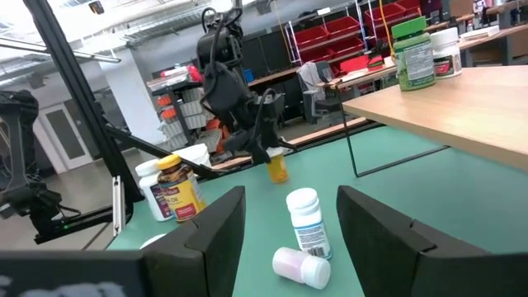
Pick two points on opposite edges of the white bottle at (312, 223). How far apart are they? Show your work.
Actual span: about 3.5 cm
Edges: (294, 229), (323, 221)
Span in pixels = sqrt((323 - 294)^2 + (229 - 221)^2) = 30 px
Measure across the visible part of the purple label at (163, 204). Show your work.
Actual span: about 7.5 cm
Edges: (154, 185), (169, 216)
Span in pixels = sqrt((169 - 154)^2 + (216 - 185)^2) = 34 px
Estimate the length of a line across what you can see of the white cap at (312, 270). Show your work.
Actual span: about 3.3 cm
Edges: (301, 267), (329, 276)
Span in pixels = sqrt((329 - 301)^2 + (276 - 267)^2) = 29 px
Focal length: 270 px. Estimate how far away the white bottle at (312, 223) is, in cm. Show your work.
Distance from the camera = focal length * actual span / span in pixels = 270 * 3.5 / 30 = 31.5 cm
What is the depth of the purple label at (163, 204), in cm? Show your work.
Distance from the camera = focal length * actual span / span in pixels = 270 * 7.5 / 34 = 59.6 cm
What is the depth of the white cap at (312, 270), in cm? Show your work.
Distance from the camera = focal length * actual span / span in pixels = 270 * 3.3 / 29 = 30.7 cm
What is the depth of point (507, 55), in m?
2.676
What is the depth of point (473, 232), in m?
0.303
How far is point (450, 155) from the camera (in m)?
0.474
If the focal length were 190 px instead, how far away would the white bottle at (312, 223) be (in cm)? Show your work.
Distance from the camera = focal length * actual span / span in pixels = 190 * 3.5 / 30 = 22.2 cm
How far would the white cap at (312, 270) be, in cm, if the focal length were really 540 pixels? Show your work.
Distance from the camera = focal length * actual span / span in pixels = 540 * 3.3 / 29 = 61.4 cm
